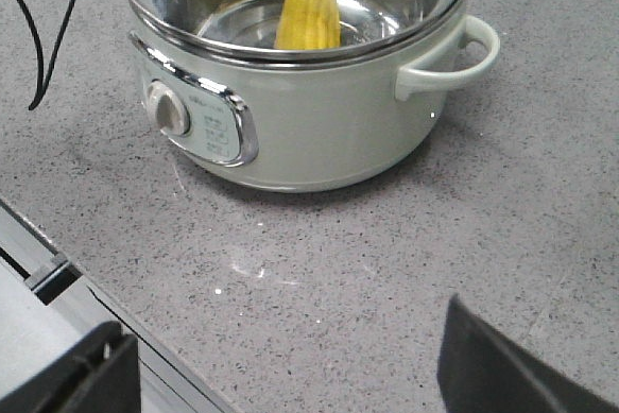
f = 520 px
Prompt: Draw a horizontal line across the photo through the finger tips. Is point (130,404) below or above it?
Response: In the photo, point (130,404) is below the finger tips.

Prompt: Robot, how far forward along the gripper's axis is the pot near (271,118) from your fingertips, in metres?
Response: Something like 0.226 m.

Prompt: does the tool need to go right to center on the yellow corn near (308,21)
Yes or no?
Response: Yes.

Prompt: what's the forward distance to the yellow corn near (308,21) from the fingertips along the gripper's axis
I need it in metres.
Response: Something like 0.317 m.

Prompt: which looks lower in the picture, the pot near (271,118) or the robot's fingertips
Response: The robot's fingertips are lower in the picture.

